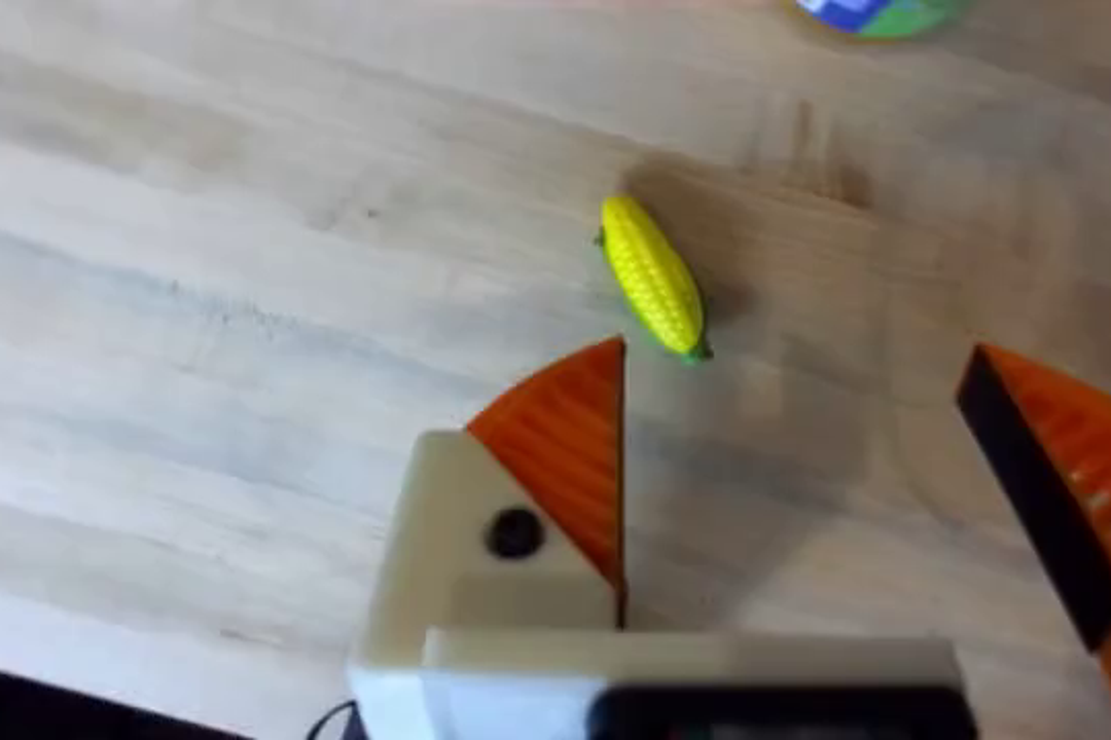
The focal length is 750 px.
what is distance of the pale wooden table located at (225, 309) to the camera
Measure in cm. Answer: Close to 39.6 cm.
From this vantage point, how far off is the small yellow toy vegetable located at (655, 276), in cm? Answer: That's 37.1 cm.
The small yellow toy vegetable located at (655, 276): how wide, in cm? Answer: 3.6 cm, roughly.
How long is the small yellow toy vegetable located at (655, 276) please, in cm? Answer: That's around 9.6 cm.
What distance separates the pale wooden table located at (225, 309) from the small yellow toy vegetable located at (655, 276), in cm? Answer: roughly 22.7 cm
